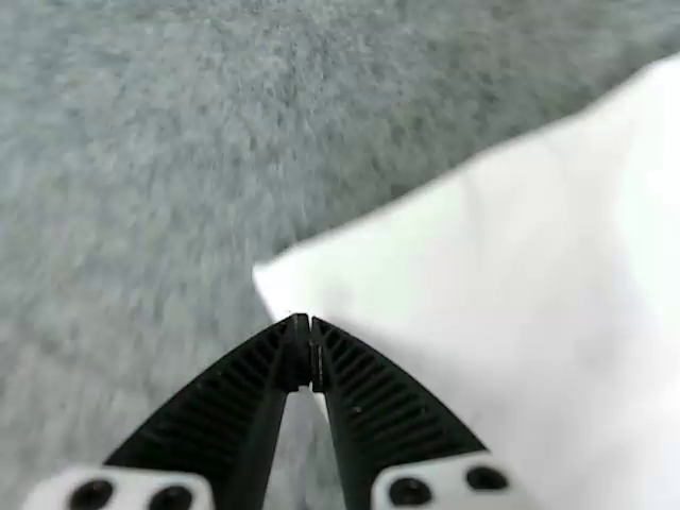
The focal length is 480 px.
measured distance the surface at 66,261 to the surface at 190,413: 9.9 centimetres
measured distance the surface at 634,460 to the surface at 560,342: 4.9 centimetres
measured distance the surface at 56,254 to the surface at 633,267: 19.5 centimetres
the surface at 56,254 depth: 16.4 centimetres
